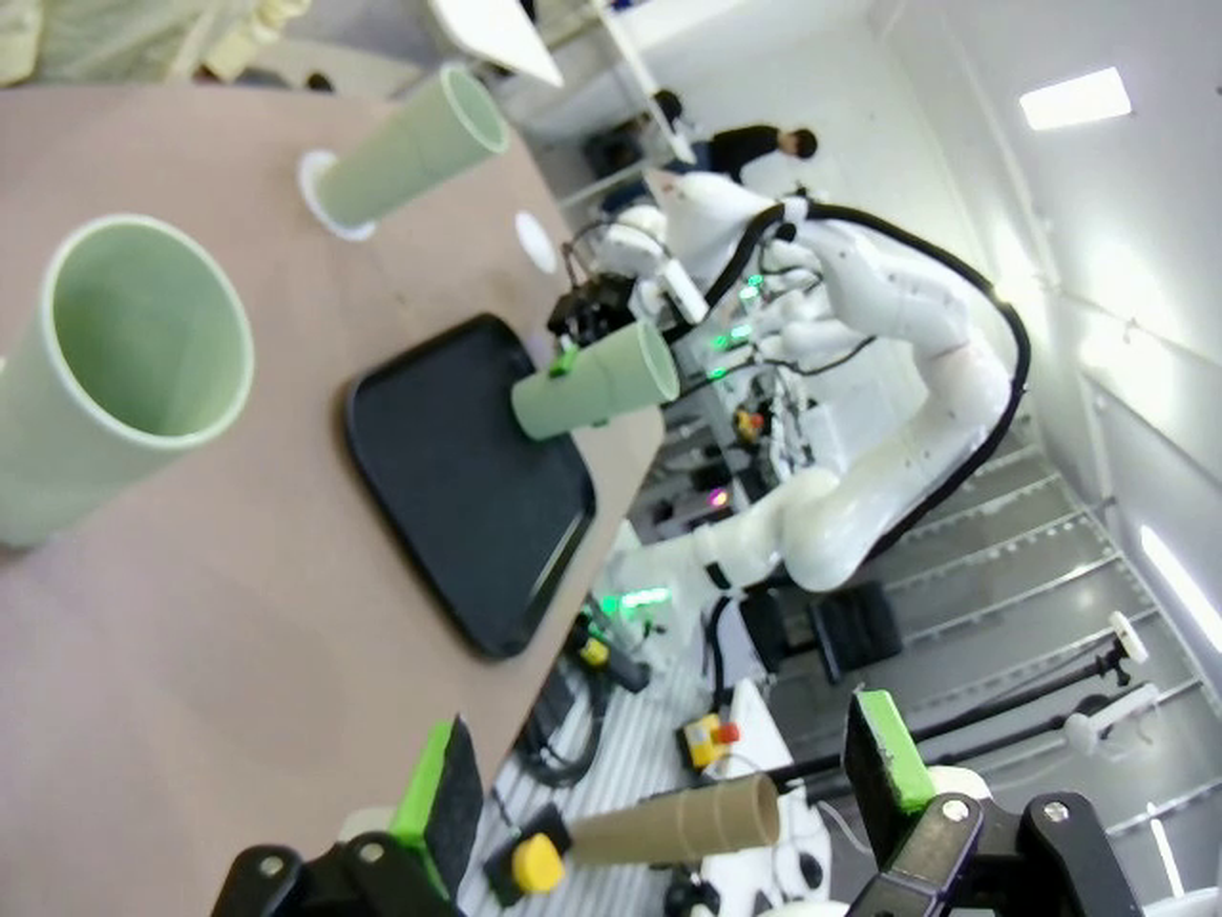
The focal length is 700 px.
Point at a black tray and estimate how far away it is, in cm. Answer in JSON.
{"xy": [489, 507], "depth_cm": 63.1}
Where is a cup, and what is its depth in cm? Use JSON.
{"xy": [128, 371], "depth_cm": 24.3}
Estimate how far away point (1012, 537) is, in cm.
392.5
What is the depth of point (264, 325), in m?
0.45
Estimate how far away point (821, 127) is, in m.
4.21
